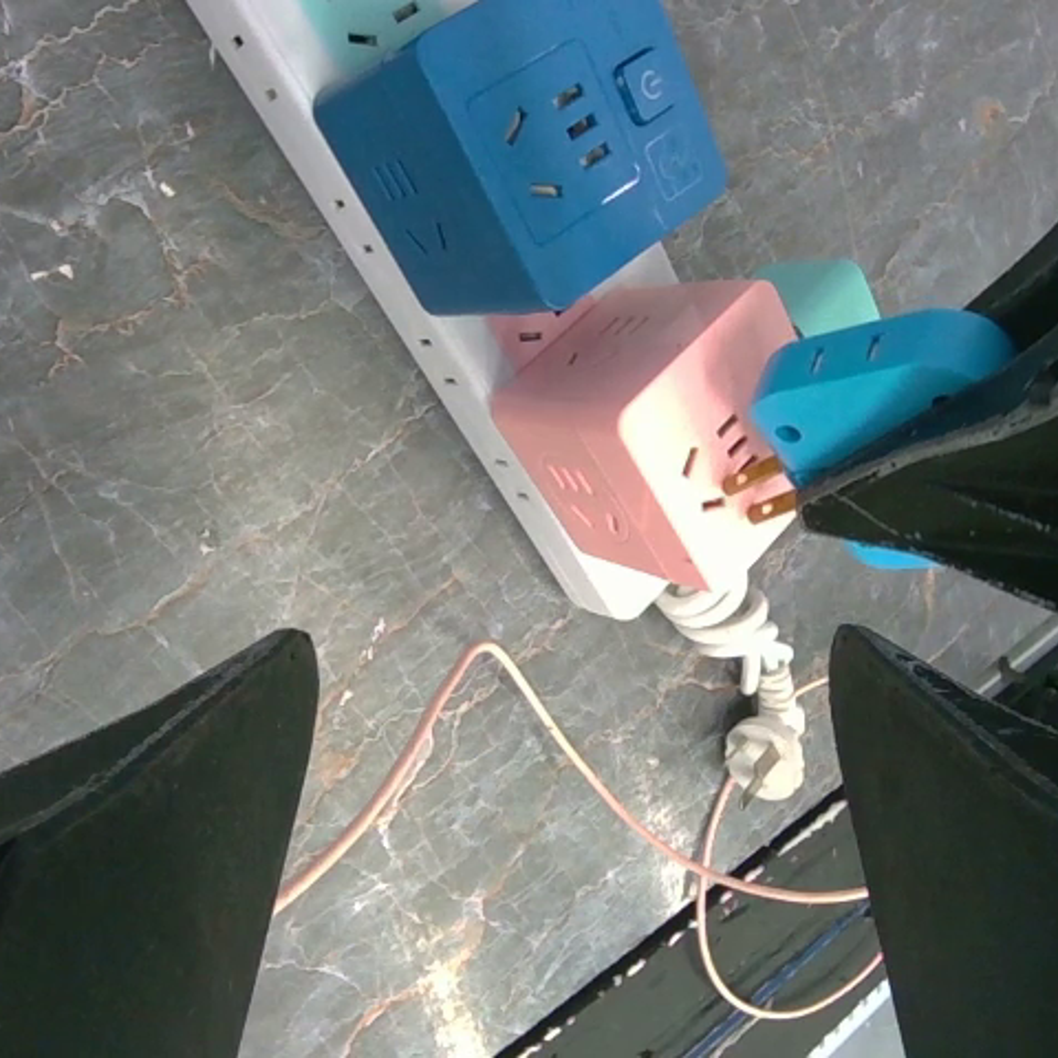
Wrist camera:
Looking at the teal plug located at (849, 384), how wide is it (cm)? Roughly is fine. Around 2 cm across.
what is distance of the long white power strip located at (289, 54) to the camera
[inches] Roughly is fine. I'd estimate 8 in.
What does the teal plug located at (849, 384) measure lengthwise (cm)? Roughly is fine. It's about 5 cm long.
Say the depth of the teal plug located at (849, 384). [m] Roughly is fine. Close to 0.19 m.
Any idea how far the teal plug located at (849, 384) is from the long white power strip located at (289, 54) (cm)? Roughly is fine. Looks like 15 cm.
